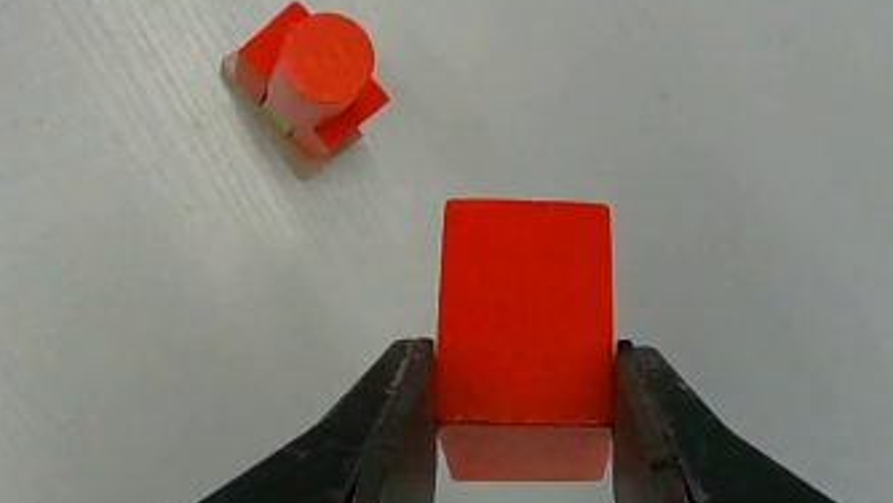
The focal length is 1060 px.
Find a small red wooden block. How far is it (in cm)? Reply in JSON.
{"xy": [528, 263], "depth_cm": 15.1}
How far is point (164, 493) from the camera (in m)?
0.37
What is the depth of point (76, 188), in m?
0.37
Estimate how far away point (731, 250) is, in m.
0.44
